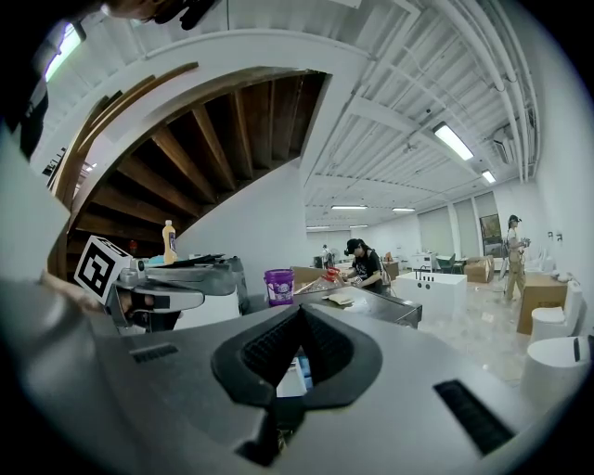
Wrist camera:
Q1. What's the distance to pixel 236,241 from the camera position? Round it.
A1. 165 centimetres.

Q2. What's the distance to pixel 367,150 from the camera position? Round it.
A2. 196 centimetres.

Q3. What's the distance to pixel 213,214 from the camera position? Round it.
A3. 160 centimetres.

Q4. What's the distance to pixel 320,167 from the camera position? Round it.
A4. 245 centimetres.

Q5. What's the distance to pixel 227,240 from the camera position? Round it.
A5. 162 centimetres.

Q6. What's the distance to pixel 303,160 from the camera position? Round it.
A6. 183 centimetres.

